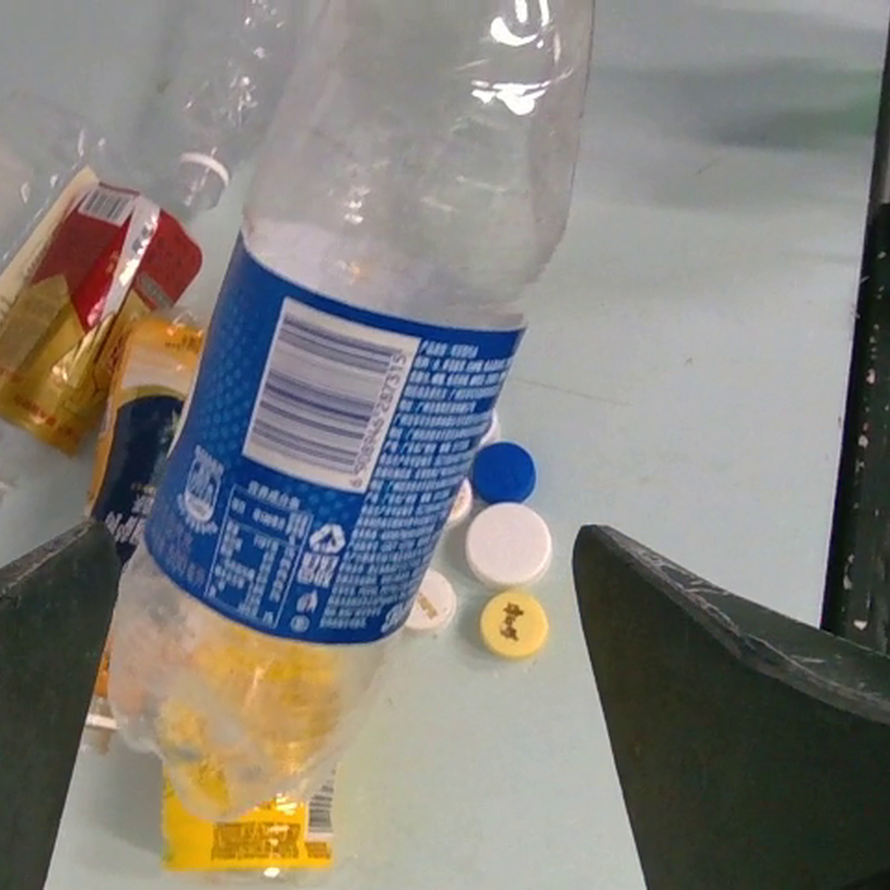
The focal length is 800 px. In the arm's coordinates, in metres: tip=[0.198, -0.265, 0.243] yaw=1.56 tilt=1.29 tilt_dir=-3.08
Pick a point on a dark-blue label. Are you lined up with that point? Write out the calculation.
Dark-blue label: at (347, 394)
Where the gripper would land, going straight down: (347, 552)
Error right in the image ≈ 0.006 m
Error up in the image ≈ 0.022 m
Image right, in the arm's axes = (cos(yaw), sin(yaw)) = (cos(1.56), sin(1.56)) = (0.011, 1.000)
Image up, in the arm's axes = (-sin(yaw), cos(yaw)) = (-1.000, 0.011)
Move = error right * image right + error up * image up = 0.006 * (0.011, 1.000) + 0.022 * (-1.000, 0.011) = (-0.022, 0.006) m
Goal = tip + move = (0.198, -0.265) + (-0.022, 0.006) = (0.176, -0.259) m
Length of the move = sqrt((-0.022)^2 + 0.006^2) = 0.023 m
Lined up (within 0.02 m)? 0.023 >= 0.02, so no
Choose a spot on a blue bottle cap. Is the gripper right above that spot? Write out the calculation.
Blue bottle cap: at (505, 468)
Where the gripper would land, going straight down: (347, 552)
Error right in the image ≈ 0.027 m
Error up in the image ≈ 0.096 m
Image right, in the arm's axes = (cos(yaw), sin(yaw)) = (cos(1.56), sin(1.56)) = (0.011, 1.000)
Image up, in the arm's axes = (-sin(yaw), cos(yaw)) = (-1.000, 0.011)
Move = error right * image right + error up * image up = 0.027 * (0.011, 1.000) + 0.096 * (-1.000, 0.011) = (-0.096, 0.028) m
Goal = tip + move = (0.198, -0.265) + (-0.096, 0.028) = (0.102, -0.237) m
Length of the move = sqrt((-0.096)^2 + 0.028^2) = 0.100 m
Lined up (within 0.02 m)? 0.100 >= 0.02, so no
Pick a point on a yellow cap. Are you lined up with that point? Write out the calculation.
Yellow cap: at (510, 616)
Where the gripper would land, going straight down: (347, 552)
Error right in the image ≈ 0.024 m
Error up in the image ≈ 0.026 m (measured in the arm's xy plane; from this camera angle, the point appears below the landing spot)
Image right, in the arm's axes = (cos(yaw), sin(yaw)) = (cos(1.56), sin(1.56)) = (0.011, 1.000)
Image up, in the arm's axes = (-sin(yaw), cos(yaw)) = (-1.000, 0.011)
Move = error right * image right + error up * image up = 0.024 * (0.011, 1.000) + 0.026 * (-1.000, 0.011) = (-0.026, 0.024) m
Goal = tip + move = (0.198, -0.265) + (-0.026, 0.024) = (0.172, -0.241) m
Length of the move = sqrt((-0.026)^2 + 0.024^2) = 0.035 m
Lined up (within 0.02 m)? 0.035 >= 0.02, so no
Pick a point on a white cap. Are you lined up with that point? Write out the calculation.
White cap: at (505, 538)
Where the gripper would land, going straight down: (347, 552)
Error right in the image ≈ 0.024 m
Error up in the image ≈ 0.062 m
Image right, in the arm's axes = (cos(yaw), sin(yaw)) = (cos(1.56), sin(1.56)) = (0.011, 1.000)
Image up, in the arm's axes = (-sin(yaw), cos(yaw)) = (-1.000, 0.011)
Move = error right * image right + error up * image up = 0.024 * (0.011, 1.000) + 0.062 * (-1.000, 0.011) = (-0.062, 0.025) m
Goal = tip + move = (0.198, -0.265) + (-0.062, 0.025) = (0.136, -0.240) m
Length of the move = sqrt((-0.062)^2 + 0.025^2) = 0.067 m
Lined up (within 0.02 m)? 0.067 >= 0.02, so no
